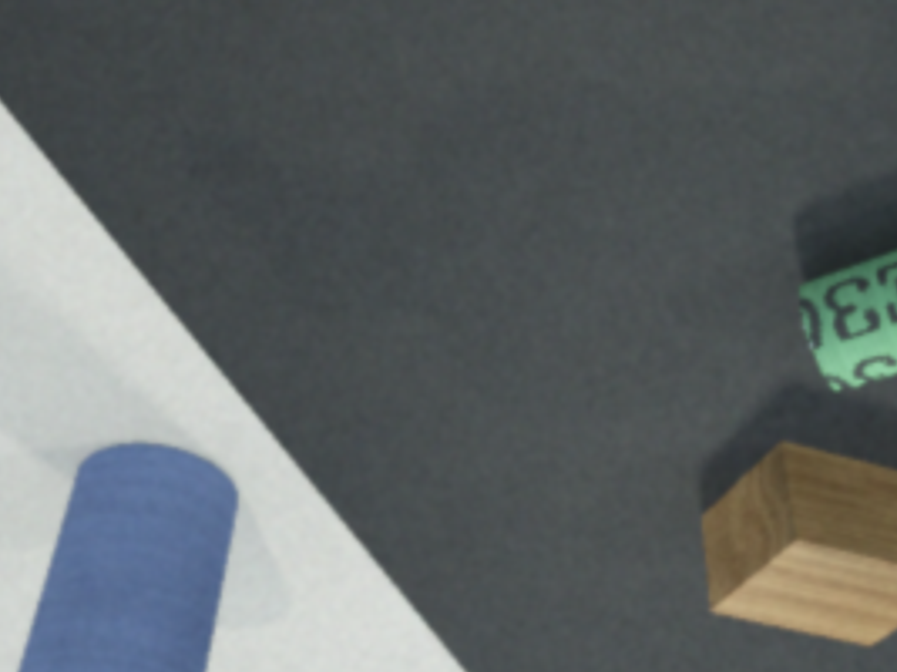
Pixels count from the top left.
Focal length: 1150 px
Query: how far is the cylinder away from the gripper tips
Result: 0.153 m
Query: Is the block on the left or right of the gripper as seen in the photo?
Result: Right
Query: How far must you still advance to be level with the block?
Result: 0.086 m
Query: does the gripper need to shift right to line up with point x=273, y=572
Result: Nope
Query: how far till the fingertips are even with point x=273, y=572
Result: 0.138 m
Query: Would you say point x=539, y=398 is less than 0.24 m from the gripper's fingertips?
Result: Yep
